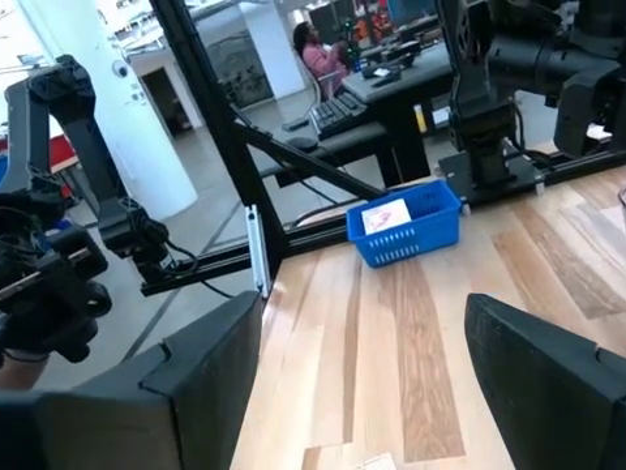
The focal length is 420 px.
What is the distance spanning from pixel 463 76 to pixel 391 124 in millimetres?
537

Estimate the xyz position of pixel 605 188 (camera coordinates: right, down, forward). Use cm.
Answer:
(39.2, -6.2, 55.4)

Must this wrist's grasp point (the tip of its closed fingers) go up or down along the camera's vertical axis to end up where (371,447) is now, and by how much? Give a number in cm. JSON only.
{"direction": "down", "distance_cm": 15.7}

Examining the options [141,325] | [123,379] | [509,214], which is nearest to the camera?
[123,379]

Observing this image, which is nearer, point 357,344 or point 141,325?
point 357,344

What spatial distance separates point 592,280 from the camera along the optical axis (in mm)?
420

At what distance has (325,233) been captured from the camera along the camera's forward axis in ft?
2.40

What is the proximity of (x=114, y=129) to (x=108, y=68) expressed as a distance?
51.1 centimetres

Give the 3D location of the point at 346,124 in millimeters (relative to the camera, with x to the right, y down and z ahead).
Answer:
(90, -297, 1146)

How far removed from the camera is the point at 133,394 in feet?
0.19

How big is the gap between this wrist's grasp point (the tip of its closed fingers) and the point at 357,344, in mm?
378

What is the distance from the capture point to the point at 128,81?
12.397 ft

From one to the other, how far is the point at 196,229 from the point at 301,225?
3.05 m

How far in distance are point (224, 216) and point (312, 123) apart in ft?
8.30

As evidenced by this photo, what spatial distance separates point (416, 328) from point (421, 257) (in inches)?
5.61

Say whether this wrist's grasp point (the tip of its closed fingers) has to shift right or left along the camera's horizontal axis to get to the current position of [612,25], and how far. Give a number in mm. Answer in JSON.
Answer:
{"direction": "right", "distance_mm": 194}

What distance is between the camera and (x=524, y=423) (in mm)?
79

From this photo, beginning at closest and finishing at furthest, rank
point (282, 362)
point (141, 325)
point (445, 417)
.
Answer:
point (445, 417)
point (282, 362)
point (141, 325)

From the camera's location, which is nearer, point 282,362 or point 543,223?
point 282,362

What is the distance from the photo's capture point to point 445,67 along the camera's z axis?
3.473 feet

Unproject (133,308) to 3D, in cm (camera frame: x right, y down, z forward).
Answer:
(-123.6, 51.0, 295.3)

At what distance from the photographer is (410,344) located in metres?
0.44

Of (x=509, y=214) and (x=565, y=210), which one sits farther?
(x=509, y=214)

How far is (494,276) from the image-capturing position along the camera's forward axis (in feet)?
1.58

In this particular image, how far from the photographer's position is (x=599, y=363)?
0.220 feet

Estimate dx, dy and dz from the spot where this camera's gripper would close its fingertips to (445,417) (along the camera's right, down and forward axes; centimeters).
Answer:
(9.7, 13.2, 23.9)
